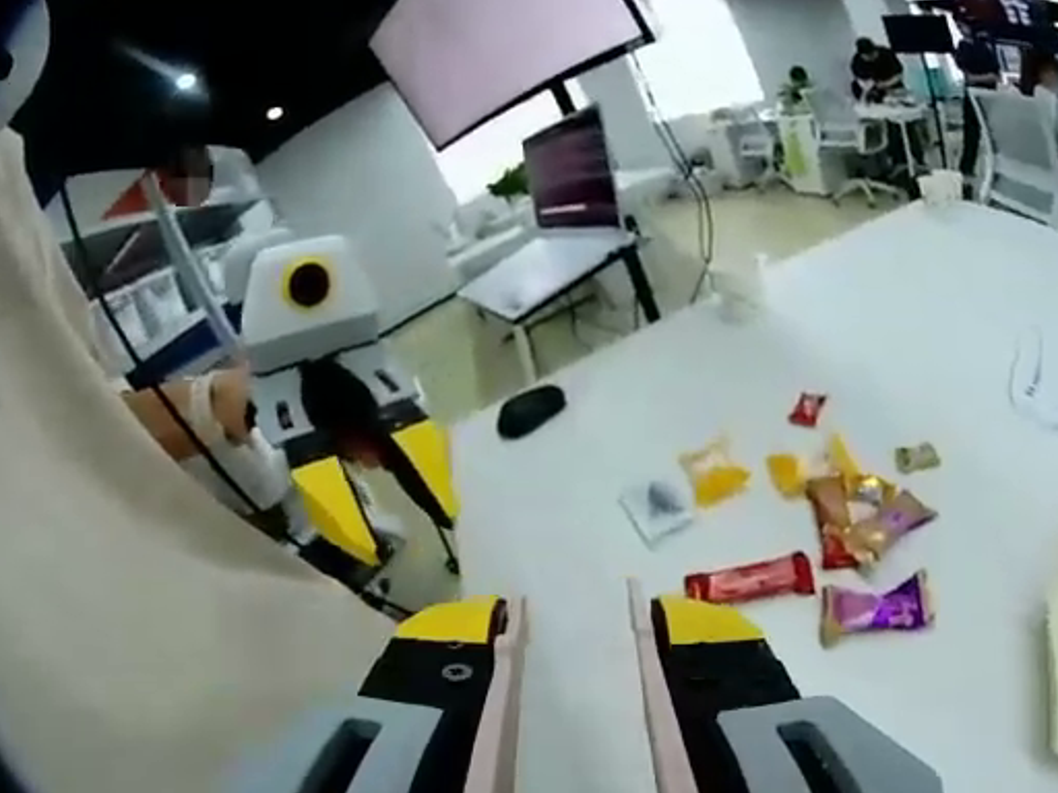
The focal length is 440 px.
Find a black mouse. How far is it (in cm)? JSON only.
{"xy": [523, 411], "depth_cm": 56.6}
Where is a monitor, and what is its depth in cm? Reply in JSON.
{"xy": [569, 172], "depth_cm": 76.3}
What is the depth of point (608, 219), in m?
0.719
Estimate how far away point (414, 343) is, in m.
3.768
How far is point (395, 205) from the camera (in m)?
3.882
